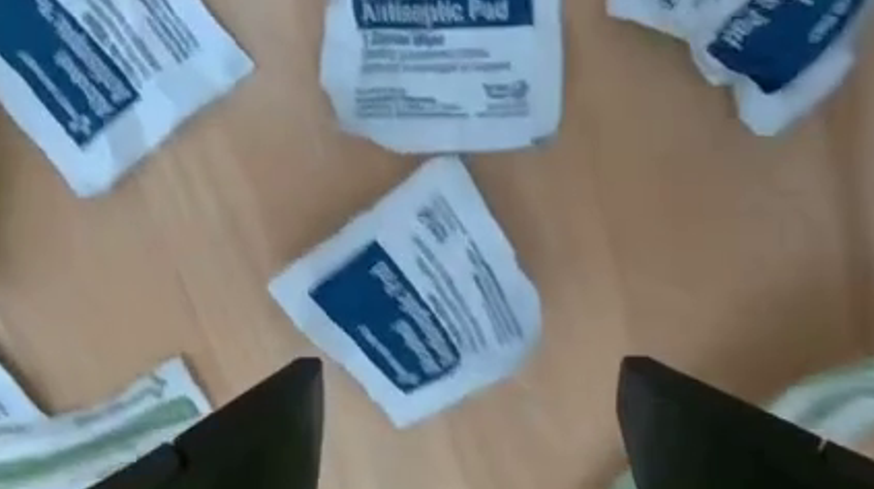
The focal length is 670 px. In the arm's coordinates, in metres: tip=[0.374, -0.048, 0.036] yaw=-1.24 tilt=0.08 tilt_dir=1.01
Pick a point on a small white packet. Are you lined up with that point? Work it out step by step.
Small white packet: at (408, 296)
Spot straight below the gripper: (461, 298)
Offset right in the picture ≈ -0.012 m
Offset up in the picture ≈ 0.001 m
Picture right, in the arm's axes = (cos(yaw), sin(yaw)) = (cos(-1.24), sin(-1.24)) = (0.325, -0.946)
Picture up, in the arm's axes = (-sin(yaw), cos(yaw)) = (0.946, 0.325)
Move = offset right · picture right + offset up · picture up = -0.012 · (0.325, -0.946) + 0.001 · (0.946, 0.325) = (-0.003, 0.012) m
New position = tip + move = (0.374, -0.048) + (-0.003, 0.012) = (0.371, -0.036) m
Length of the move = √((-0.003)² + 0.012²) = 0.012 m
Lined up (within 0.02 m)? 0.012 < 0.02, so yes
